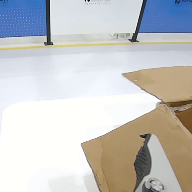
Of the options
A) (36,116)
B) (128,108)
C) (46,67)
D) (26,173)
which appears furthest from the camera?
(46,67)

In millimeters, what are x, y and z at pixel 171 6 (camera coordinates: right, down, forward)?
(1175, -1401, 3312)

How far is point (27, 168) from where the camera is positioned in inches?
12.18

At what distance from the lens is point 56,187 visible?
29.1cm

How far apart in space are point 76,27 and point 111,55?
73.0 centimetres

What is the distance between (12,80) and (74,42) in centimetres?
140.9

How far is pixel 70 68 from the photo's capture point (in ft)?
7.42

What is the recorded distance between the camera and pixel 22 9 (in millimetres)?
2500

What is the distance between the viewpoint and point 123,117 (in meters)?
0.50

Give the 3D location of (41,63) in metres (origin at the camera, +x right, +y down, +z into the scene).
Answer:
(-0.688, -0.415, 2.267)

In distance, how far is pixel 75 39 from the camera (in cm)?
300.7

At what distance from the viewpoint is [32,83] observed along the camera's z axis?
1860 mm

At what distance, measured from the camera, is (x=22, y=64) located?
2.19m

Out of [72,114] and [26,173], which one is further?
[72,114]

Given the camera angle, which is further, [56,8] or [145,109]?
[56,8]

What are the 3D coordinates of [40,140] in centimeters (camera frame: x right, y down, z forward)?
(-12.0, 9.7, 37.6)

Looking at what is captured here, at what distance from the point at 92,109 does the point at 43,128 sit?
0.497 ft

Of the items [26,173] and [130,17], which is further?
[130,17]

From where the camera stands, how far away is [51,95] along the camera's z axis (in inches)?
67.94

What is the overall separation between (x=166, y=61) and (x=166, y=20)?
996 millimetres

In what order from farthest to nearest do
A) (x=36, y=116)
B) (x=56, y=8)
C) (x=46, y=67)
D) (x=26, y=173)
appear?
(x=56, y=8), (x=46, y=67), (x=36, y=116), (x=26, y=173)

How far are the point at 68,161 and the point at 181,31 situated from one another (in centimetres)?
381.6

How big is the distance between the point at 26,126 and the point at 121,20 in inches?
120.13
